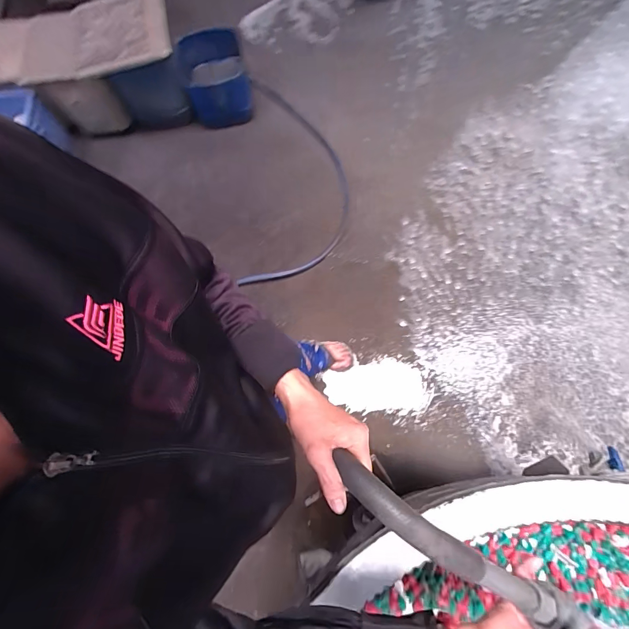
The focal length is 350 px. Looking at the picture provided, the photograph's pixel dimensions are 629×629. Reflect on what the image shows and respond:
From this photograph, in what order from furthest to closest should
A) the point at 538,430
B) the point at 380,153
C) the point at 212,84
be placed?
1. the point at 380,153
2. the point at 212,84
3. the point at 538,430

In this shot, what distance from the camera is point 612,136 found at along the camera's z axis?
5.419 feet

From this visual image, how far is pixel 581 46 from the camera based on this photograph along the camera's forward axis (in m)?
1.82

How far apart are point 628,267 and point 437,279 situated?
788mm

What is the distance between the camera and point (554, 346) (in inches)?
54.22

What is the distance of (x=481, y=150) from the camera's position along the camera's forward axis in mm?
1630

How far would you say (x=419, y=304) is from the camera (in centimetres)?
142.7

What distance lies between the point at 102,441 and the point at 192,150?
67.03 inches

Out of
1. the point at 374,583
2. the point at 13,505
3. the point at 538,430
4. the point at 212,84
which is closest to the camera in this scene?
the point at 13,505

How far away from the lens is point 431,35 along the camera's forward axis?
1860 mm

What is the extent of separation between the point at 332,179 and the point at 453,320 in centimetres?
80.9

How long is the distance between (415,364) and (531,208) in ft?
2.92

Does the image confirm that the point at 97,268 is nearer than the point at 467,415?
Yes

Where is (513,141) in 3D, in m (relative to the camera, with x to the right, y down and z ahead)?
(0.928, -0.807, 1.637)

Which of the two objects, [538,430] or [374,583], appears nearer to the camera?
[374,583]

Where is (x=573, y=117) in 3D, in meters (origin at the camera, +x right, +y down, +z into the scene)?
(1.254, -0.951, 1.695)

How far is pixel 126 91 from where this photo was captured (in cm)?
144.5

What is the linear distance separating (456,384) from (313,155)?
116.6 centimetres

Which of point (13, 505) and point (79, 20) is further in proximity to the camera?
point (79, 20)

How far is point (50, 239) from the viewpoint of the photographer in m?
0.19

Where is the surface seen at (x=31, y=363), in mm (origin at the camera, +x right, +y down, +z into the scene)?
(-138, 24, 170)

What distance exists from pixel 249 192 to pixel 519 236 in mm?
1205

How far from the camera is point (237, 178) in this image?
5.305ft
